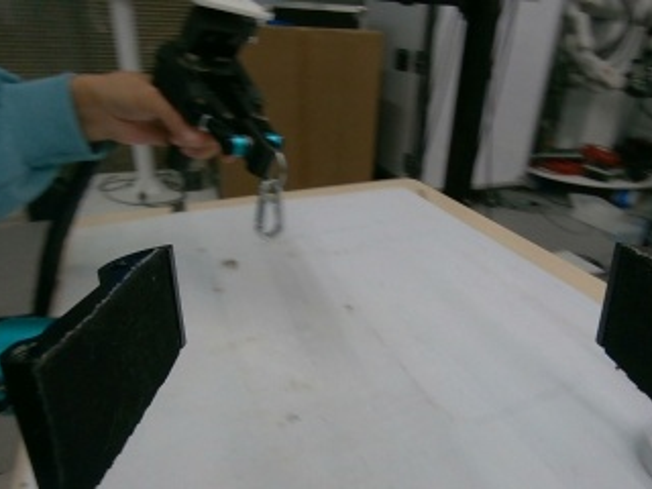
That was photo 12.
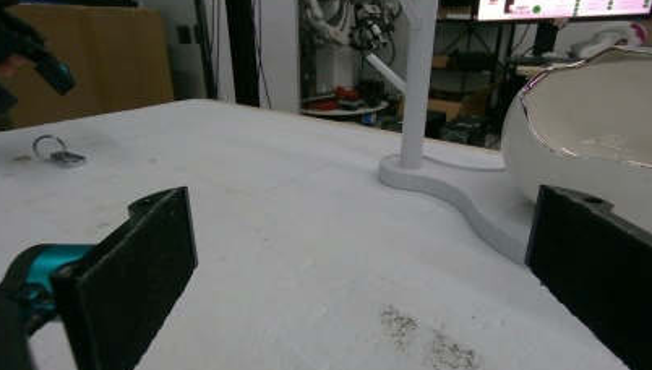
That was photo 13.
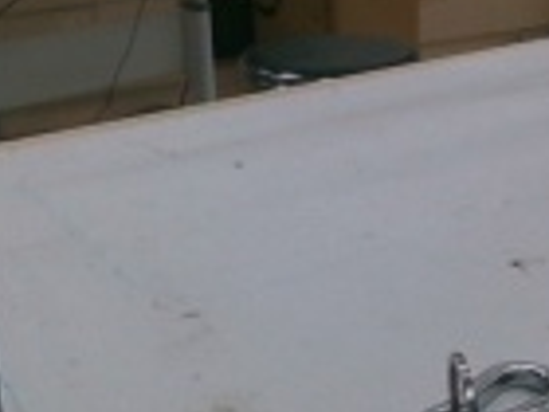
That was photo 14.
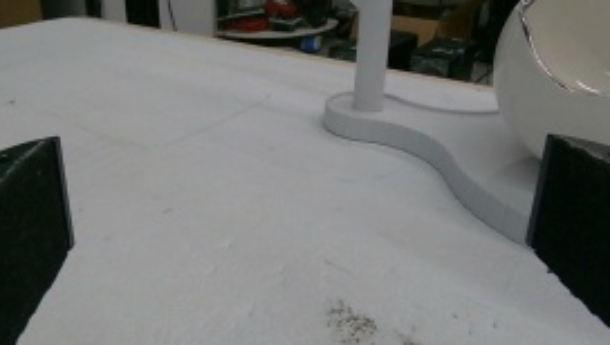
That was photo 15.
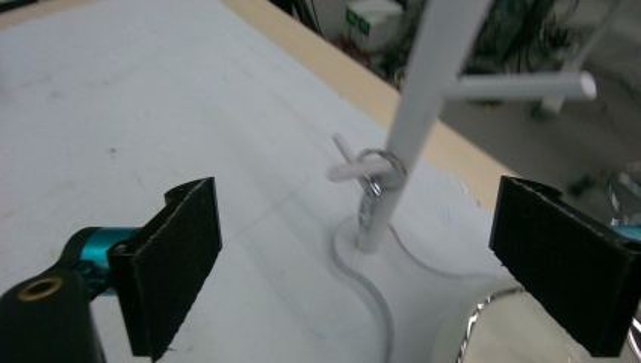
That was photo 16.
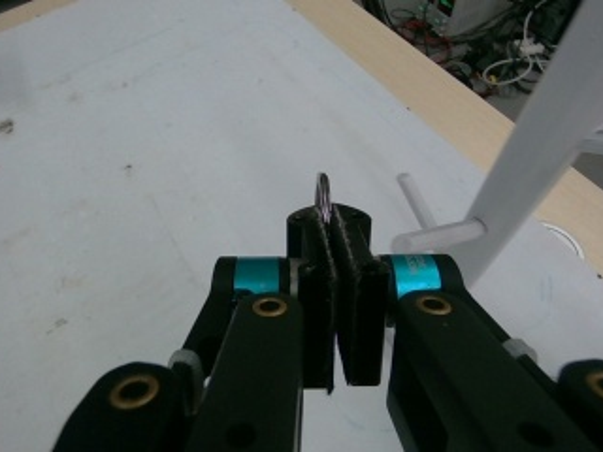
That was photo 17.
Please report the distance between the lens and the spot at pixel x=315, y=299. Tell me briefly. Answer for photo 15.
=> Somewhere near 19.2 cm.
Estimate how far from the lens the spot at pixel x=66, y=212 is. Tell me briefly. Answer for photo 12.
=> I'd estimate 47.6 cm.
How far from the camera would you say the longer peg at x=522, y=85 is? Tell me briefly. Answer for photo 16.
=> It's about 11.6 cm away.
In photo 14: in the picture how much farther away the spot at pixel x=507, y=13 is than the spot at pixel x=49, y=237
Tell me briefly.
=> Looks like 282.9 cm.
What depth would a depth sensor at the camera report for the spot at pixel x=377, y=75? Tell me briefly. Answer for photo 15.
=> Estimated at 32.0 cm.
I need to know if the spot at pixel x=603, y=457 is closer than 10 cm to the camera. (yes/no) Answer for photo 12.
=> no
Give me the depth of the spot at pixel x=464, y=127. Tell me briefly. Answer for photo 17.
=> That's 38.5 cm.
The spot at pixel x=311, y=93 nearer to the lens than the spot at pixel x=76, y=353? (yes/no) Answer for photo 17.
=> no
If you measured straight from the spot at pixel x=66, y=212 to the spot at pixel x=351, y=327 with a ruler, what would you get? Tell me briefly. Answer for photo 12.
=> About 32.6 cm apart.
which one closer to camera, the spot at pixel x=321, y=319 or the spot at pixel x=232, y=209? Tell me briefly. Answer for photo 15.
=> The spot at pixel x=321, y=319 is closest.
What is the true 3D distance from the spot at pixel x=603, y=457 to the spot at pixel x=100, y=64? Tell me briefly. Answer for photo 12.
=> Best guess: 230.2 cm.
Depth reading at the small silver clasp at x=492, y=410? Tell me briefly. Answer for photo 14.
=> Depth: 21.4 cm.
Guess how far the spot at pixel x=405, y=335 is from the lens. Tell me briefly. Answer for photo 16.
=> Roughly 24.3 cm.
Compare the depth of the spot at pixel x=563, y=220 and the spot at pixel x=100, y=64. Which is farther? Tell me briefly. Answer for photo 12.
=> the spot at pixel x=563, y=220
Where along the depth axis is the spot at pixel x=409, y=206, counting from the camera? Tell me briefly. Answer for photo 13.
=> That's 28.6 cm.
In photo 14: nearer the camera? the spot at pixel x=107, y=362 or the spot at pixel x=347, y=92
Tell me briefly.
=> The nearer one is the spot at pixel x=107, y=362.
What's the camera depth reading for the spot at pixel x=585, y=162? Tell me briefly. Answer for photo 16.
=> Depth: 119.4 cm.
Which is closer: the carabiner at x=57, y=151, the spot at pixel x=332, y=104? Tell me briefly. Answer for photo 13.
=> The carabiner at x=57, y=151.
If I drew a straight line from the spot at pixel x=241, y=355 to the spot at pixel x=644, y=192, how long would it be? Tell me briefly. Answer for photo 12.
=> That's roughly 299.9 cm.
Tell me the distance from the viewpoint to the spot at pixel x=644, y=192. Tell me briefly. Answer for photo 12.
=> 257.5 cm from the camera.
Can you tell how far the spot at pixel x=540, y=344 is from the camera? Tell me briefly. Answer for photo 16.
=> Looks like 16.9 cm.
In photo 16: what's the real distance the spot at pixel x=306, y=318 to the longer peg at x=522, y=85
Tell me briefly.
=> Roughly 21.9 cm in a straight line.
